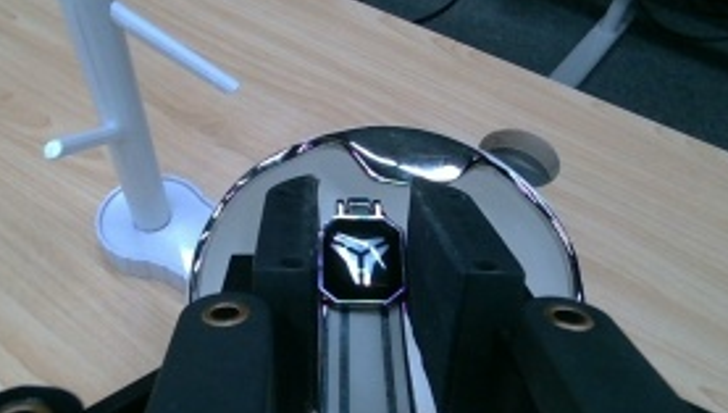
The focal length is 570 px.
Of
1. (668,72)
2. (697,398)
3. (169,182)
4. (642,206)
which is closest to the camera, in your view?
(697,398)

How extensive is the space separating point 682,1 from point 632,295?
5.860 ft

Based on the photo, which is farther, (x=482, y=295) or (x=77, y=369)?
(x=77, y=369)

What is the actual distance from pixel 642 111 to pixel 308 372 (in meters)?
1.546

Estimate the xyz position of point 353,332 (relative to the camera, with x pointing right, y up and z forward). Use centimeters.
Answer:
(-0.2, -2.0, 9.0)

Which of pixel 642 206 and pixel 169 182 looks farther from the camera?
pixel 642 206

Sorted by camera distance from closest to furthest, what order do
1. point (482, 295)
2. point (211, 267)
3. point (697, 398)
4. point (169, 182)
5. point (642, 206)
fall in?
point (482, 295)
point (211, 267)
point (697, 398)
point (169, 182)
point (642, 206)

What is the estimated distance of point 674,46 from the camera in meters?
1.623

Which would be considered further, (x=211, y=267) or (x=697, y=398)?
(x=697, y=398)

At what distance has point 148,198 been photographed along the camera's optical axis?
0.272 m

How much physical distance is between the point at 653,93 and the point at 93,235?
1503 millimetres

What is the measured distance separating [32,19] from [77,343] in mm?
284

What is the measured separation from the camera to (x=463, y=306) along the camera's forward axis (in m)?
0.076

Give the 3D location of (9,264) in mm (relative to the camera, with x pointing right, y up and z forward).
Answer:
(-186, -30, 284)

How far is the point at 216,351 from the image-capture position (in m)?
0.063

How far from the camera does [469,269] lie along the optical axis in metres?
0.075

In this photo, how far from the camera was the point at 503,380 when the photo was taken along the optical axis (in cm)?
7.8

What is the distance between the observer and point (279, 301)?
7.6 centimetres

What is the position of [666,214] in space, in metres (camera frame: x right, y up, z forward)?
(0.174, -0.005, 0.344)

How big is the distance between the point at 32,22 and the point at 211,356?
44.9 cm

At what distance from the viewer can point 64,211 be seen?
0.307 meters

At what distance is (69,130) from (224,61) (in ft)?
0.380

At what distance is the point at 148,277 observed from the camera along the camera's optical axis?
0.937ft
